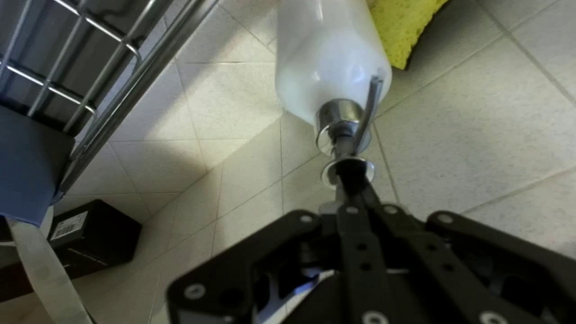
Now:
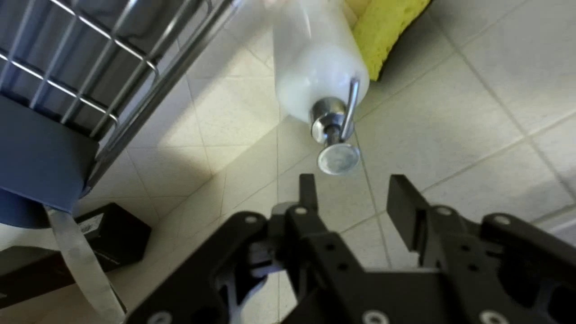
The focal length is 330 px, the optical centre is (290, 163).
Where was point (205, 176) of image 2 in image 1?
[200, 172]
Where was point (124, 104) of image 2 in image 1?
[103, 93]
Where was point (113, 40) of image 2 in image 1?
[83, 18]
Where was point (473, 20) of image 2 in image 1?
out of view
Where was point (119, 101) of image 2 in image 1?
[97, 89]
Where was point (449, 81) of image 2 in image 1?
[498, 71]
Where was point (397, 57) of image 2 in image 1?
[429, 40]
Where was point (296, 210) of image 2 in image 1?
on the gripper
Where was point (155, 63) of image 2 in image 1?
[137, 45]
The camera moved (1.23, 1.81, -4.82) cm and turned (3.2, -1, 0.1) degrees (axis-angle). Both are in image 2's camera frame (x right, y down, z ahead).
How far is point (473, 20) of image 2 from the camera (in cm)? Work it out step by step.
Match in image 1: out of view, so can't triangulate
Depth ≈ 28.0 cm
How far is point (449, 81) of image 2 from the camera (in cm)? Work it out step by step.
Match in image 1: (498, 71)
Lens distortion: small
Corrected for the turn = (498, 71) rotated by (-3.2, 1, -0.1) degrees = (503, 89)
Disparity in x = 503 - 449 = 54 px
Pixels from centre = 503 - 290 = 213 px
Depth = (focal length × move right - pixels from centre × move ahead) / disparity = (330 × 1.23 - 213 × (-4.82)) / 54 = (405.9 - (-1026.66)) / 54 = 1432.56 / 54 = 26.5 cm
